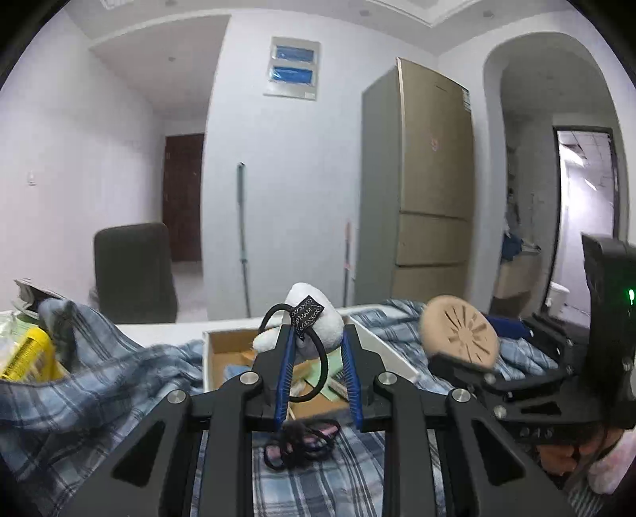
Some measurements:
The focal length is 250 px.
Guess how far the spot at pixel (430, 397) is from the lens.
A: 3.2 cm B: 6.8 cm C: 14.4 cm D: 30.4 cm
B: 6.8 cm
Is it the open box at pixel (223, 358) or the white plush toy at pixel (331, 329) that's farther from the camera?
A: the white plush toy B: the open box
B: the open box
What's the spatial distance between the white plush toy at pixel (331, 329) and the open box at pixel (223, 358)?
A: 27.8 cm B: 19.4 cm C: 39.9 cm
A: 27.8 cm
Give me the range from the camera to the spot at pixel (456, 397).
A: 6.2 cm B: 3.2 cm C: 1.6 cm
A: 6.2 cm
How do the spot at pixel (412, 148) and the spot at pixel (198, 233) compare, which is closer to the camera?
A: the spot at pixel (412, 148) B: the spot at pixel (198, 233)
A: the spot at pixel (412, 148)
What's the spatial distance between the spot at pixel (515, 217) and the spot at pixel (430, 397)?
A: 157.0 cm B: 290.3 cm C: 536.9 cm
B: 290.3 cm
